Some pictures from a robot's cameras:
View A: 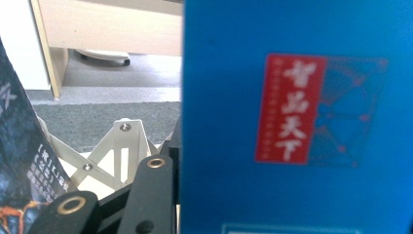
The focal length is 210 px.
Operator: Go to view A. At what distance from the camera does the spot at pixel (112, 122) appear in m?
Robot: 1.28 meters
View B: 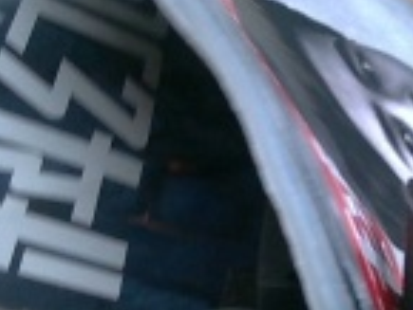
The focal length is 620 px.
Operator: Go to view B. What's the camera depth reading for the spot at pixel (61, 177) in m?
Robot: 0.15 meters
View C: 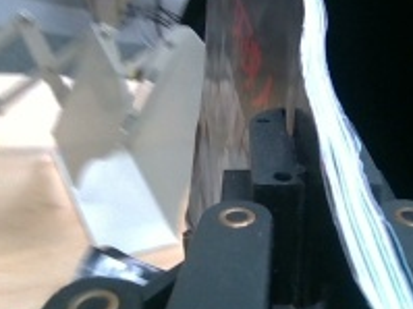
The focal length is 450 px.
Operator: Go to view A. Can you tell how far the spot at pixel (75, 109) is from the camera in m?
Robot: 1.29 meters
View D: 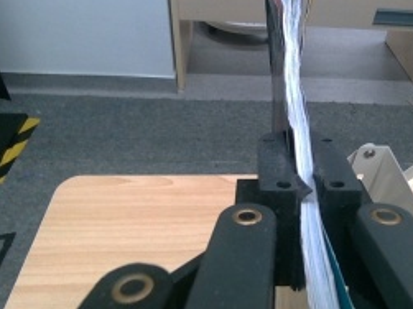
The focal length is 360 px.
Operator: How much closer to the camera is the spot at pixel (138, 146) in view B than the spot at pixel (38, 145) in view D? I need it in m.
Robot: 1.26 meters
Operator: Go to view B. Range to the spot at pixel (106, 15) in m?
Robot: 0.19 meters
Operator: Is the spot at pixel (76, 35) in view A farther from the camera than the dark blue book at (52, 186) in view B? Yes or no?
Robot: yes
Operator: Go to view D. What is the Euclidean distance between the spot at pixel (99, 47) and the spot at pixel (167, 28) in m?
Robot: 0.30 meters
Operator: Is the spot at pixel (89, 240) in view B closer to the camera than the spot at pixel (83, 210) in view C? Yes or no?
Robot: yes
